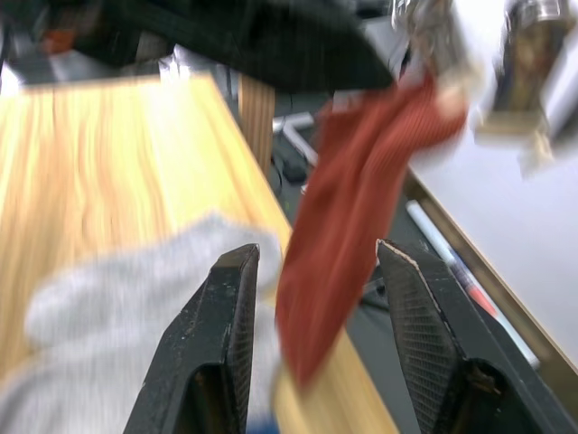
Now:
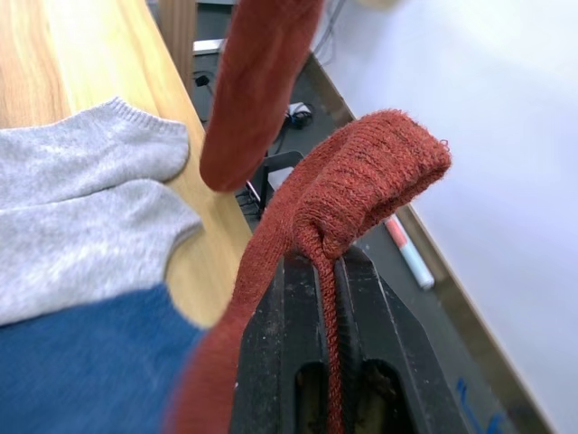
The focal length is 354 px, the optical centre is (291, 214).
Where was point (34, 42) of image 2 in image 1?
[141, 162]
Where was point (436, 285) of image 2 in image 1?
[543, 364]
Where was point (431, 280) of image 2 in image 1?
[535, 360]
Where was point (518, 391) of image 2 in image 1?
out of view
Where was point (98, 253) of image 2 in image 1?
hidden
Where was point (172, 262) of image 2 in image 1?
[274, 387]
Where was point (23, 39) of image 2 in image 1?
[132, 161]
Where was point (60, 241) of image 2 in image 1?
hidden
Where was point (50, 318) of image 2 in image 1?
out of view
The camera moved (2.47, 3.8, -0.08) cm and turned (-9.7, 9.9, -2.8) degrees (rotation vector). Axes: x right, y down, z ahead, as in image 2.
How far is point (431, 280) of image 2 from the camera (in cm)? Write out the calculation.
In image 1: (535, 360)
Lens distortion: small
Corrected for the turn = (535, 360) rotated by (9.7, -9.9, 2.8) degrees = (439, 293)
Shift in y = 293 - 280 = 13 px
Pixels from centre = 293 - 214 = 79 px
Depth = (focal length × move down - pixels from centre × move ahead) / shift = (354 × 3.8 - 79 × (-0.08)) / 13 = (1345.2 - (-6.32)) / 13 = 1351.52 / 13 = 104.0 cm
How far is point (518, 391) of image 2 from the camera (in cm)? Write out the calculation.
In image 1: out of view, so can't triangulate
Depth ≈ 88.6 cm
